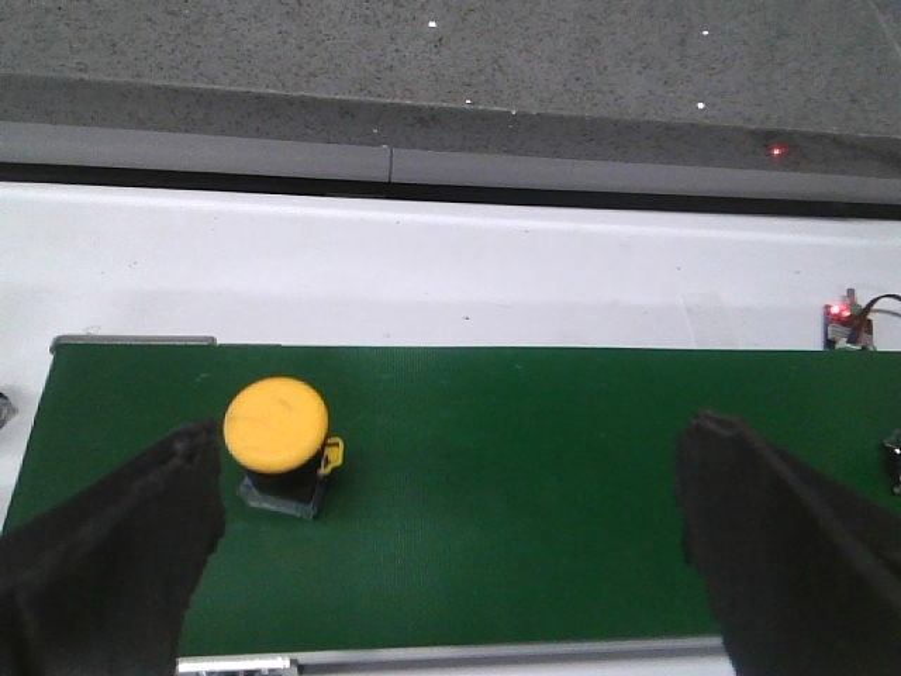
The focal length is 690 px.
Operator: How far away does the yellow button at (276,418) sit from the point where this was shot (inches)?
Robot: In camera coordinates, the yellow button at (276,418) has a depth of 10.1in.
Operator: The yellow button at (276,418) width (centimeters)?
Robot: The yellow button at (276,418) measures 3.7cm across.
